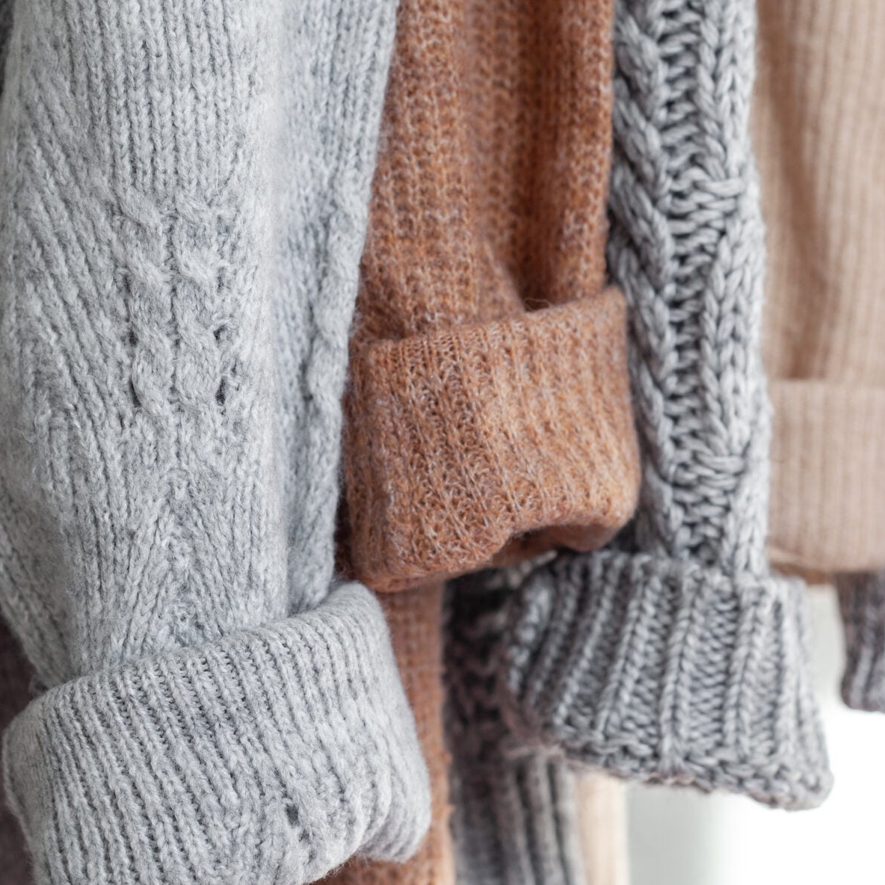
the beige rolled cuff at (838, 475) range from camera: 615 millimetres.
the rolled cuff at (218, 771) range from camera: 515 millimetres.
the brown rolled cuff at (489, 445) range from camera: 557 millimetres.
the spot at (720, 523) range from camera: 591 millimetres.
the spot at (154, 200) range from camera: 525 millimetres.
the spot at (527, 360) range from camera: 566 millimetres.
